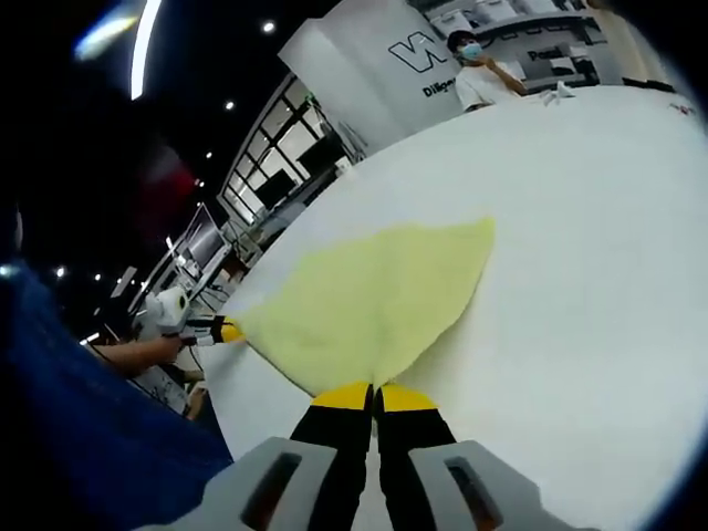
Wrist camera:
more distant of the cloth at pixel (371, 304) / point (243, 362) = point (243, 362)
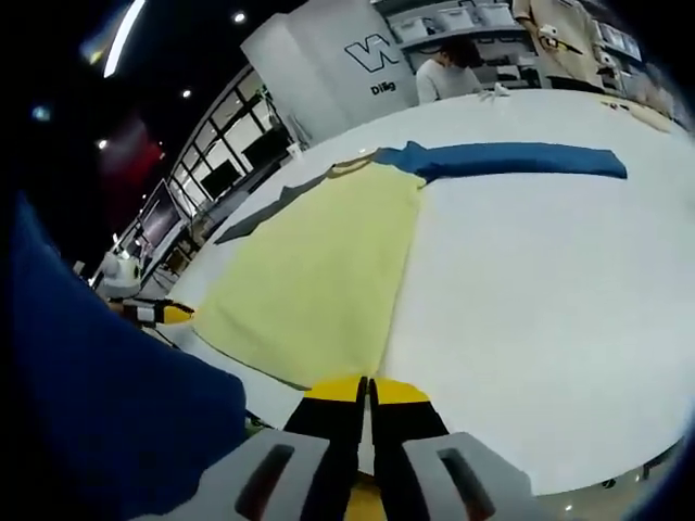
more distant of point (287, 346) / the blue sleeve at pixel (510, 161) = blue sleeve at pixel (510, 161)
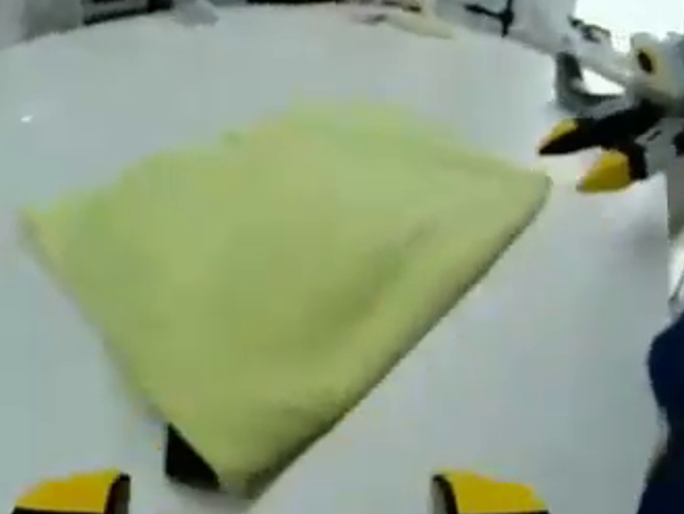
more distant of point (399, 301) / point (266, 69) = point (266, 69)
